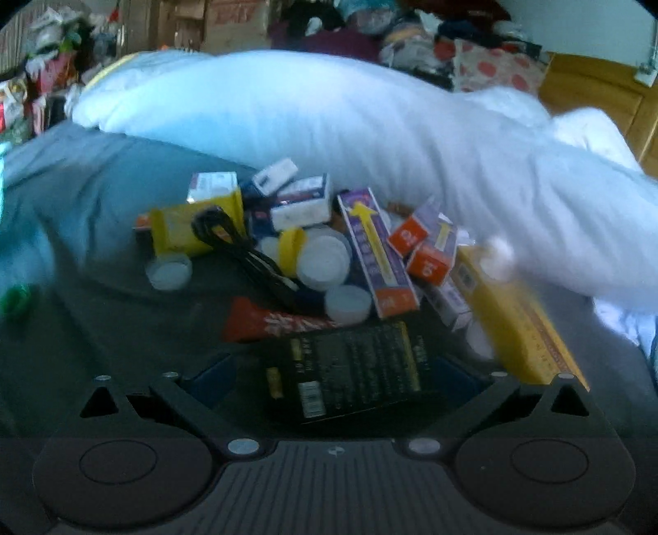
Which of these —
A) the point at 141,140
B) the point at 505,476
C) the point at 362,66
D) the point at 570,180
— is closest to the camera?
the point at 505,476

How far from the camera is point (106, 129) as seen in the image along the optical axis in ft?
1.690

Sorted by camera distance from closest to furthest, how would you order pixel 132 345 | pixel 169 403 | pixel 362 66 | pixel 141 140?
1. pixel 169 403
2. pixel 132 345
3. pixel 362 66
4. pixel 141 140

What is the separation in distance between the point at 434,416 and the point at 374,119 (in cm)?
34.5

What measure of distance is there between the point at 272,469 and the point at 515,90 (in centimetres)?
105.8

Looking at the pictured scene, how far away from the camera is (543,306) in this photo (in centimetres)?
25.8

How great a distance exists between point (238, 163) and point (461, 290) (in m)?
0.372

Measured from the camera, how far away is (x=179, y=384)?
0.084m

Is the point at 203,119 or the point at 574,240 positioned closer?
the point at 574,240

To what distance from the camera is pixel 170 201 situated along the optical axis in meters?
0.329

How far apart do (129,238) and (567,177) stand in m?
0.509

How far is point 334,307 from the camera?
0.698 ft

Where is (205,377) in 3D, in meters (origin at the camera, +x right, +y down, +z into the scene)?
(-0.045, 0.032, 0.096)

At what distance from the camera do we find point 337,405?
152 mm

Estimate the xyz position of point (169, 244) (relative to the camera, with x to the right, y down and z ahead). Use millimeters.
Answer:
(-148, -36, 244)

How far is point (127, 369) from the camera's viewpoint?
164 millimetres

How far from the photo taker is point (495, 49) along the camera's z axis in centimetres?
89.6

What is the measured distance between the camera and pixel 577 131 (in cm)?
43.6

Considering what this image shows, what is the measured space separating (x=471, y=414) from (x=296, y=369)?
10.6 centimetres

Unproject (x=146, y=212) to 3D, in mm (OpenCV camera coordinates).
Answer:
(-221, -84, 305)

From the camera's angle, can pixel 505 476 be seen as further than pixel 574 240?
No

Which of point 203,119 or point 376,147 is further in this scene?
point 203,119

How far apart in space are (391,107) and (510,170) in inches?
6.85
